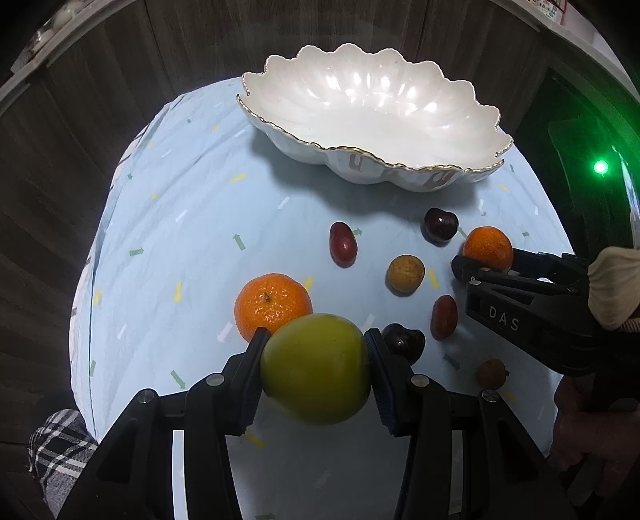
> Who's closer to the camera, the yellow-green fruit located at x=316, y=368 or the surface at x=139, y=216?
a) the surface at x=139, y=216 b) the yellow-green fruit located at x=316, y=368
b
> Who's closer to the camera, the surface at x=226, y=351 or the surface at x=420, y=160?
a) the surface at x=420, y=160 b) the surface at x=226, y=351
b
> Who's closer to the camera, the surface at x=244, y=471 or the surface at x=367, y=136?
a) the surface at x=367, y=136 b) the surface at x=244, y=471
b
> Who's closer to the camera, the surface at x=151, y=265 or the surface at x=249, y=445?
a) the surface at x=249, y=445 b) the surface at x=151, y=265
a
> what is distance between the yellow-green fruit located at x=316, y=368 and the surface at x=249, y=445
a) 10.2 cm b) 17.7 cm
a
